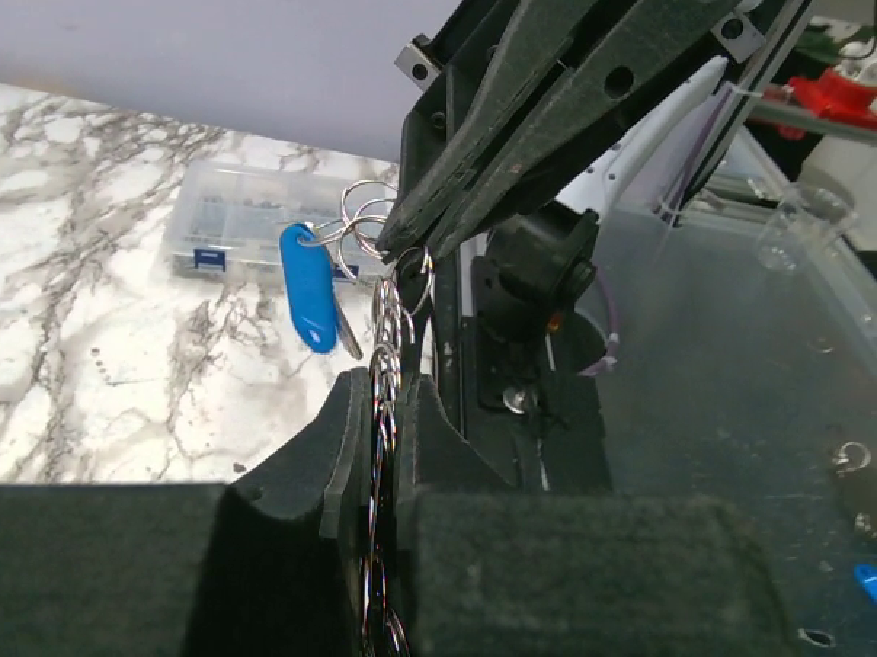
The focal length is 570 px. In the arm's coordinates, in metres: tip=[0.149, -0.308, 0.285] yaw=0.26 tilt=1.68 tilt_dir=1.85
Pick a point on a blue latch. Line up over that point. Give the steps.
Blue latch: at (205, 258)
Spot straight below the gripper: below the image
Gap right in the image ≈ -0.143 m
Gap up in the image ≈ 0.299 m
Image right, in the arm's axes = (cos(yaw), sin(yaw)) = (cos(0.26), sin(0.26)) = (0.966, 0.257)
Image up, in the arm's axes = (-sin(yaw), cos(yaw)) = (-0.257, 0.966)
Move = gap right × image right + gap up × image up = -0.143 × (0.966, 0.257) + 0.299 × (-0.257, 0.966) = (-0.215, 0.252) m
New position = tip + move = (0.149, -0.308) + (-0.215, 0.252) = (-0.066, -0.056) m
Distance to move = √((-0.215)² + 0.252²) = 0.331 m
Already lined up (within 0.02 m)? 0.331 ≥ 0.02, so no
